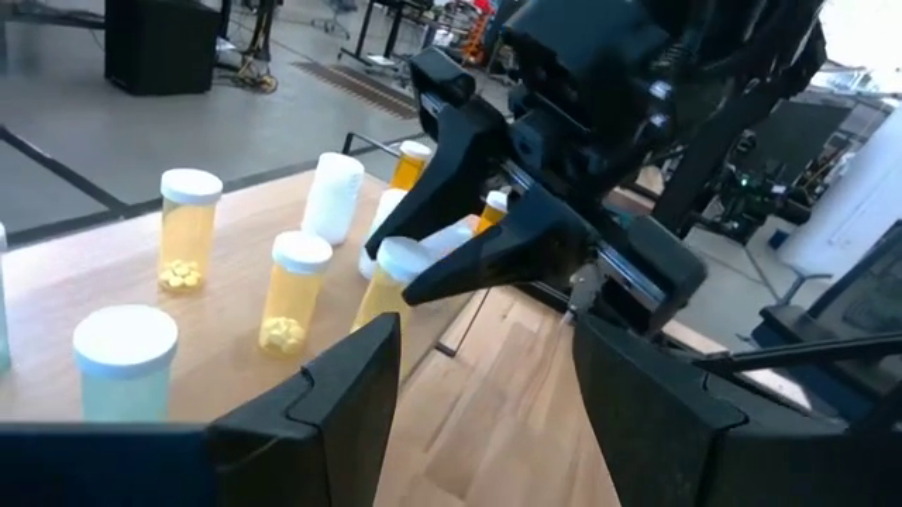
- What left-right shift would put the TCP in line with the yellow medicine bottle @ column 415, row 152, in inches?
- Left by 1.8 in
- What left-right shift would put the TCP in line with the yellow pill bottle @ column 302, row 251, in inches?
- Left by 3.2 in
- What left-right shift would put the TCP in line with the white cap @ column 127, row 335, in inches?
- Left by 4.3 in
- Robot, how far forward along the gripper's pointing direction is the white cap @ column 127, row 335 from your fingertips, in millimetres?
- Around 24 mm
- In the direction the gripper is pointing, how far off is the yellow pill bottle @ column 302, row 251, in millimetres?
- Around 101 mm
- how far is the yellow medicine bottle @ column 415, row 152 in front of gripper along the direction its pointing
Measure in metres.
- Around 0.316 m
